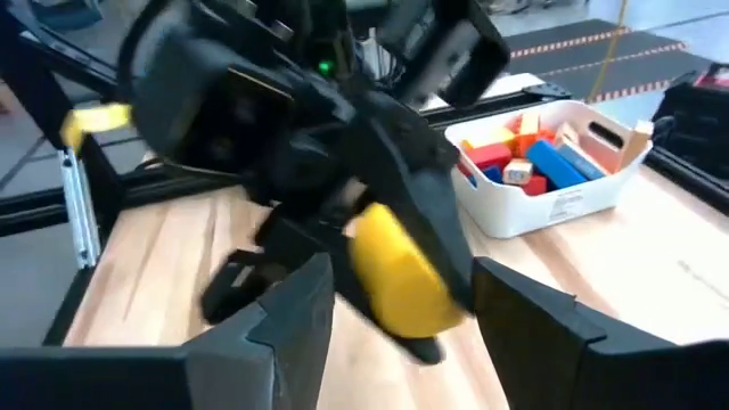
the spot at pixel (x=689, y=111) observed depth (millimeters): 1713
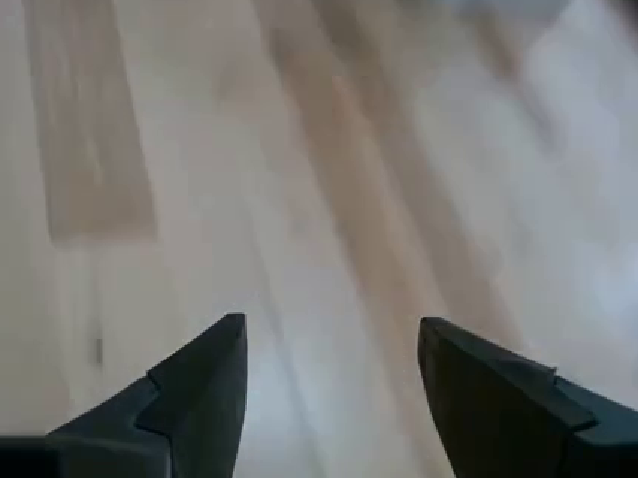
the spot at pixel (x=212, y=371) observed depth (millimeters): 77
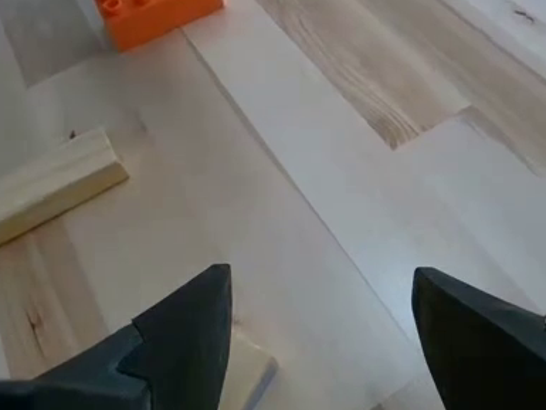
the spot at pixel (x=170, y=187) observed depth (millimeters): 205
